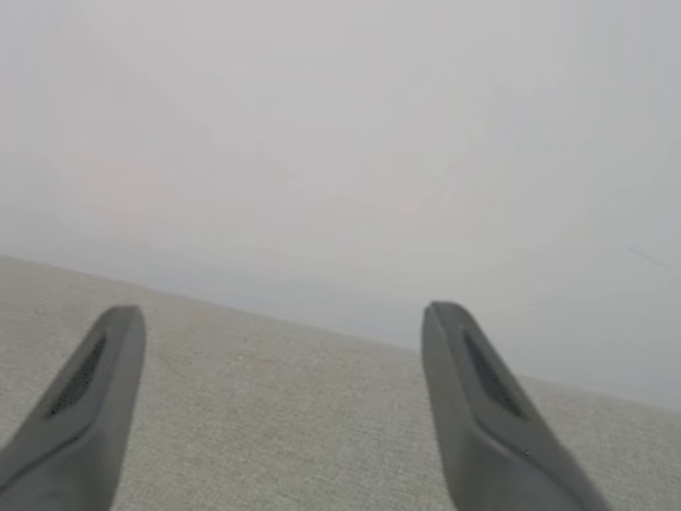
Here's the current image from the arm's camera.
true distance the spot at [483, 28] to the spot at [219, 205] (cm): 26.8
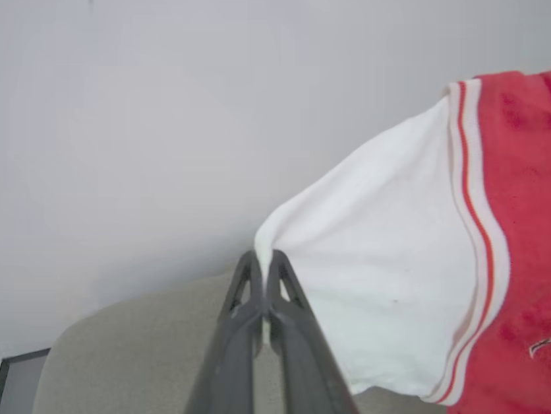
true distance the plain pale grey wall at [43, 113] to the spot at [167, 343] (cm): 31.5
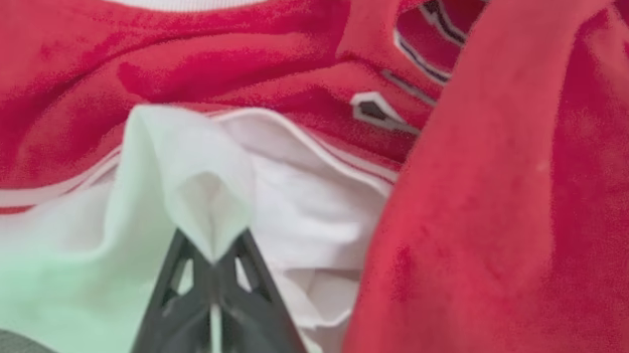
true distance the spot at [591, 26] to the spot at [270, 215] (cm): 10.3
